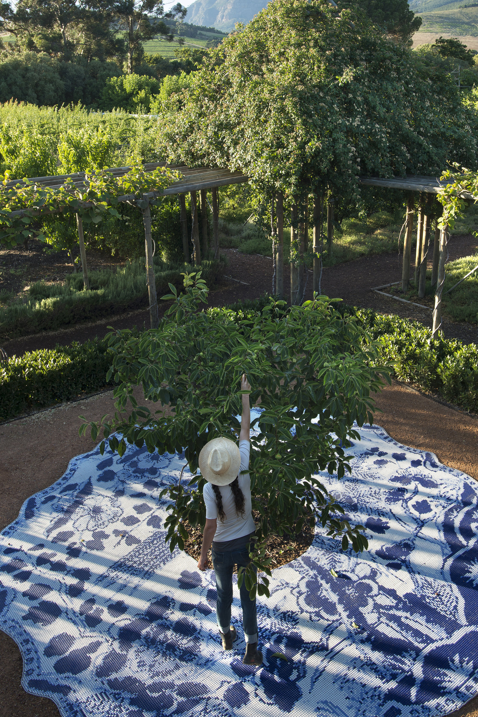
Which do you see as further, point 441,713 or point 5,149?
point 5,149

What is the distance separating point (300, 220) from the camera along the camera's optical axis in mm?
11627

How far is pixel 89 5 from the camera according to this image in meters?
42.6

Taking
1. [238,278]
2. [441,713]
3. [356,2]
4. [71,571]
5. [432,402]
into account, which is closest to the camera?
[441,713]

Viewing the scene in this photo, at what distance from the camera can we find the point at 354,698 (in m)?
4.05

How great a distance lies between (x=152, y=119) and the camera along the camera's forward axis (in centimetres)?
1991

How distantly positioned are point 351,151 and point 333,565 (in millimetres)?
7402

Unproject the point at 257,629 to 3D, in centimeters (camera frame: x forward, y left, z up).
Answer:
(427, -13, -193)

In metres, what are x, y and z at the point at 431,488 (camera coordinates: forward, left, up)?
(6.13, -2.04, -1.37)

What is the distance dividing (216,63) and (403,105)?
4.47 m

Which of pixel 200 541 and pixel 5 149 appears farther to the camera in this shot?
pixel 5 149

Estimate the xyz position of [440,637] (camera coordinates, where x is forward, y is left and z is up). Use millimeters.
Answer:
(4463, -1524, -2090)

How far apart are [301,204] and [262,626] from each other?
331 inches

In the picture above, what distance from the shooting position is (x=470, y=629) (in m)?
4.52

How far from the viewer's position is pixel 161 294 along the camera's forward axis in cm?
1240

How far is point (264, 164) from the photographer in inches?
395

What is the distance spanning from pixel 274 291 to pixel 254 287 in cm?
130

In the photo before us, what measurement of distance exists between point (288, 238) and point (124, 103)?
21.6 meters

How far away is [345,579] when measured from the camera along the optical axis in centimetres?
500

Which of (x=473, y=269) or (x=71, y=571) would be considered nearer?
(x=71, y=571)

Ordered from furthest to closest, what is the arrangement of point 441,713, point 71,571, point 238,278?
point 238,278 → point 71,571 → point 441,713

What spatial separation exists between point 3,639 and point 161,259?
10943mm

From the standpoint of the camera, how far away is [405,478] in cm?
631
